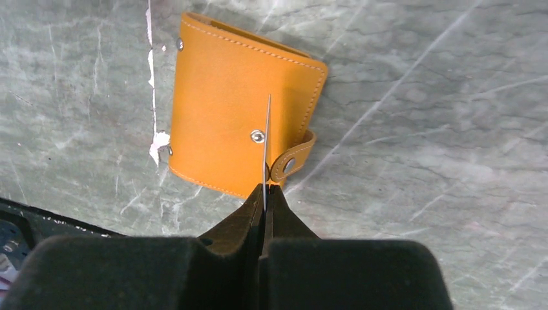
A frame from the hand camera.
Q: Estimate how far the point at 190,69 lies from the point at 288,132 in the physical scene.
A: 64 millimetres.
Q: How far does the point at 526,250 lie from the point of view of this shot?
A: 191 millimetres.
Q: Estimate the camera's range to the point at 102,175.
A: 234 millimetres.
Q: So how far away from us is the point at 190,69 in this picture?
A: 152 millimetres.
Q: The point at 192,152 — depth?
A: 180 millimetres.
